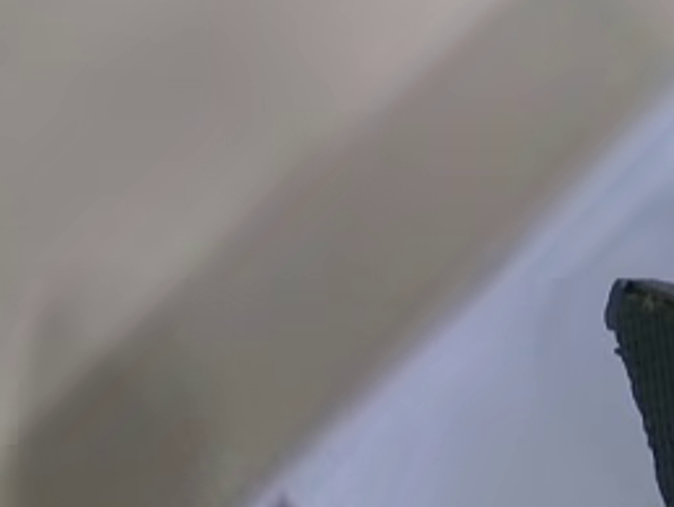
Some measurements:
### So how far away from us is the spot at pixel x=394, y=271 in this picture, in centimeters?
around 14.6 cm

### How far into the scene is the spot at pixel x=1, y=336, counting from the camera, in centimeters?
around 13.2 cm

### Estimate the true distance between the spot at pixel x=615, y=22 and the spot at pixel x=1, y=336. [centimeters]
around 10.4 cm

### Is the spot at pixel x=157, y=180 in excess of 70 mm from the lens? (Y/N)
Y

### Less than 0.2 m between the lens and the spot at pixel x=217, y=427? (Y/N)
Y

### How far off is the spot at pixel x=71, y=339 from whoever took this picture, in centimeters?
around 13.4 cm

